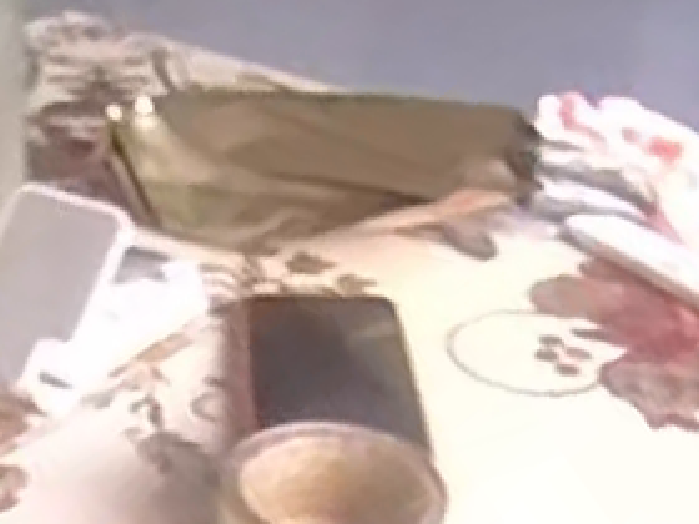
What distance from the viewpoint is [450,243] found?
92.1 cm

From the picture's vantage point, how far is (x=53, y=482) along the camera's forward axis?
687mm

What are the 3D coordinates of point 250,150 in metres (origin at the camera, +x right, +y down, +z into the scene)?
(-0.053, -0.060, 0.881)

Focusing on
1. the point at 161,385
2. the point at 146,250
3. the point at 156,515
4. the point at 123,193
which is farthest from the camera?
the point at 123,193

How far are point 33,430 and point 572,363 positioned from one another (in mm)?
269

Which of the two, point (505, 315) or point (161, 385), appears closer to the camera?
point (161, 385)

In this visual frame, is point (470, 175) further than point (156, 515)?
Yes

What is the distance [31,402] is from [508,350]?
0.782ft

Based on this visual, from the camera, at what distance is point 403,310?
0.826 m

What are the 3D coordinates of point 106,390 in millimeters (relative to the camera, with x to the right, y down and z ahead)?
(-110, 58, 752)

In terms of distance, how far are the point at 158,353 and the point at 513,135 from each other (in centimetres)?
22.9

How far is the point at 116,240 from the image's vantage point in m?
0.761

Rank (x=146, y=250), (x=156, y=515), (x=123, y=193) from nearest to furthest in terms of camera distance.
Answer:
(x=156, y=515)
(x=146, y=250)
(x=123, y=193)

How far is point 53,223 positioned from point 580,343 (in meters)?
0.274

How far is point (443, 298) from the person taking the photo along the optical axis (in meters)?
0.859

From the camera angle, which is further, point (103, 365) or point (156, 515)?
point (103, 365)

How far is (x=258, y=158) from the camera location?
34.57 inches

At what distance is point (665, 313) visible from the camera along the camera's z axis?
0.874 m

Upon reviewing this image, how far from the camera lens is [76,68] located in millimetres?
1167

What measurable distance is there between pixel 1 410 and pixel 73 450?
0.151 feet

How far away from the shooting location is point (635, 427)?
30.36 inches

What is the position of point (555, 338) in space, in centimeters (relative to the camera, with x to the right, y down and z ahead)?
(10.7, 3.9, 83.8)

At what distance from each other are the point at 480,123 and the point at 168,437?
27.1cm
